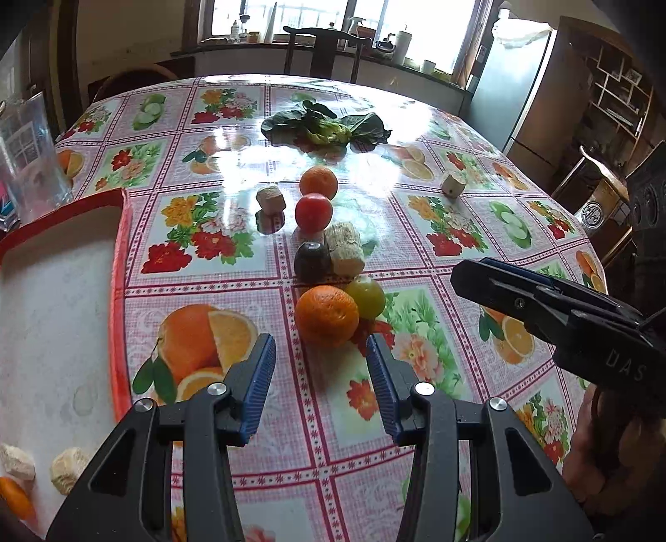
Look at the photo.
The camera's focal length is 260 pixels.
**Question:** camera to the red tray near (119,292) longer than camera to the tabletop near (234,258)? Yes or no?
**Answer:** no

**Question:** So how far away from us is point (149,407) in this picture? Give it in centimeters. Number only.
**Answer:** 6.2

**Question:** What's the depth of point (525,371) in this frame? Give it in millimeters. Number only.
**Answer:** 160

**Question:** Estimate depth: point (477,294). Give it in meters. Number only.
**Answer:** 0.102

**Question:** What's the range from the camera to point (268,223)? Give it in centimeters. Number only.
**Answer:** 21.0

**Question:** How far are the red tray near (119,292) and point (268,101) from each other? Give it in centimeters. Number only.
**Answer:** 34.9

